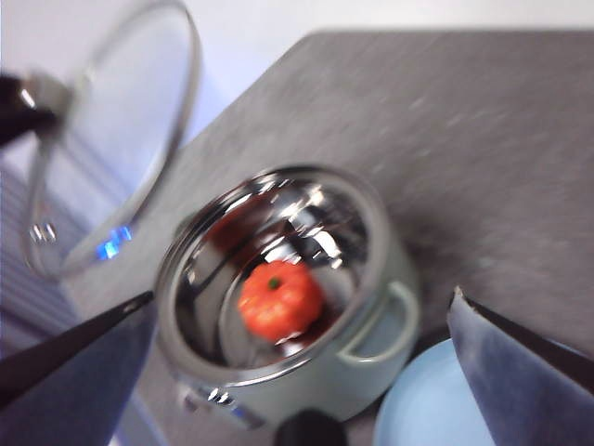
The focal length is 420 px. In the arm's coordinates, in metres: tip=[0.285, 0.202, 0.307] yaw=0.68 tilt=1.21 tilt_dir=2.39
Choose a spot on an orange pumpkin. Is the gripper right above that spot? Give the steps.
Orange pumpkin: pixel (278, 300)
Spot straight below the gripper: below the picture
Gap right in the picture ≈ -0.091 m
Gap up in the picture ≈ 0.148 m
Picture right, in the arm's axes = (cos(yaw), sin(yaw)) = (cos(0.68), sin(0.68)) = (0.778, 0.629)
Picture up, in the arm's axes = (-sin(yaw), cos(yaw)) = (-0.629, 0.778)
Move = gap right × picture right + gap up × picture up = -0.091 × (0.778, 0.629) + 0.148 × (-0.629, 0.778) = (-0.164, 0.058) m
New position = tip + move = (0.285, 0.202) + (-0.164, 0.058) = (0.121, 0.260) m
Distance to move = √((-0.164)² + 0.058²) = 0.174 m
Lined up (within 0.02 m)? 0.174 ≥ 0.02, so no
